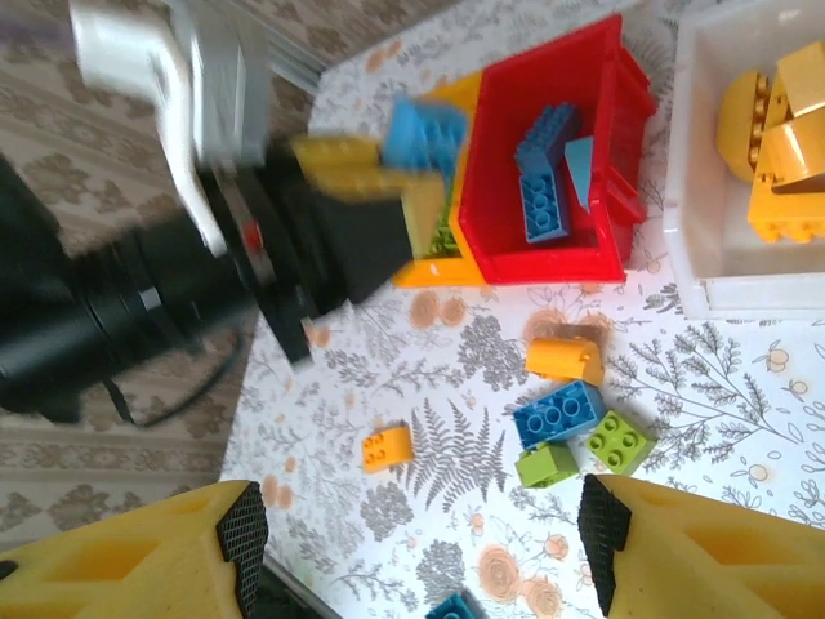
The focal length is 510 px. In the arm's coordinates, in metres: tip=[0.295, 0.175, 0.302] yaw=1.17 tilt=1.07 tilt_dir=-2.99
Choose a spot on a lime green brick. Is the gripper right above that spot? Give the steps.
Lime green brick: at (616, 441)
Going straight down, the gripper lands at: (775, 508)
Offset right in the picture ≈ -0.077 m
Offset up in the picture ≈ 0.045 m
Picture right, in the arm's axes = (cos(yaw), sin(yaw)) = (cos(1.17), sin(1.17)) = (0.390, 0.921)
Picture up, in the arm's axes = (-sin(yaw), cos(yaw)) = (-0.921, 0.390)
Move = offset right * picture right + offset up * picture up = -0.077 * (0.390, 0.921) + 0.045 * (-0.921, 0.390) = (-0.071, -0.053) m
Target = tip + move = (0.295, 0.175) + (-0.071, -0.053) = (0.224, 0.122) m
Distance to move = sqrt((-0.071)^2 + (-0.053)^2) = 0.089 m
Lined up (within 0.02 m)? 0.089 >= 0.02, so no
